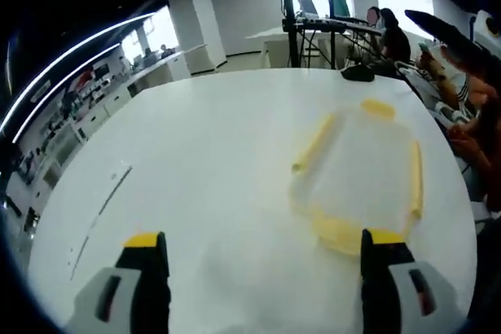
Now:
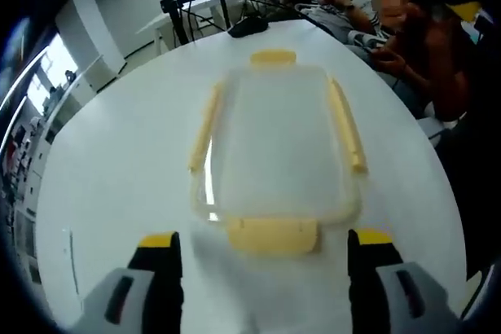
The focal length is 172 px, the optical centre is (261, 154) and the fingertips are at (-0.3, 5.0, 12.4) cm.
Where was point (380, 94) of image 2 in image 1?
[450, 168]
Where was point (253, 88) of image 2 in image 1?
[356, 128]
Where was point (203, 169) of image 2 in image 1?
[304, 172]
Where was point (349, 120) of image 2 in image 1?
[419, 176]
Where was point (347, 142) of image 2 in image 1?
[414, 191]
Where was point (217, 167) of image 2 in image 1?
[317, 175]
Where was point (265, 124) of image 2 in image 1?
[360, 158]
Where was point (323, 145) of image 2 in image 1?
[396, 188]
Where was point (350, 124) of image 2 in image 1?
[420, 179]
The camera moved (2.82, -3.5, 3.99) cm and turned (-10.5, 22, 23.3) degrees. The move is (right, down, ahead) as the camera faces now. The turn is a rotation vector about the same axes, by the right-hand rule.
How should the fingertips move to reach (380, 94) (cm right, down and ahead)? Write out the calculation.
In image 1: (450, 168)
Lens distortion: too large to triangulate
Depth by eye ~ 18.3 cm
Right of the camera ~ 16.3 cm
Down from the camera ~ -8.1 cm
From the fingertips = (right, down, depth) - fingertips = (16.3, -8.1, 18.3) - (-0.3, 5.0, 12.4) = (16.6, -13.1, 5.9) cm
Between the fingers? no
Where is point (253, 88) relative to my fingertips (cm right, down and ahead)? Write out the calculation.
In image 1: (356, 128)
Lens distortion: too large to triangulate
Depth by eye ~ 20.8 cm
Right of the camera ~ -1.0 cm
Down from the camera ~ -8.4 cm
From the fingertips = (right, down, depth) - fingertips = (-1.0, -8.4, 20.8) - (-0.3, 5.0, 12.4) = (-0.7, -13.4, 8.4) cm
Between the fingers? no
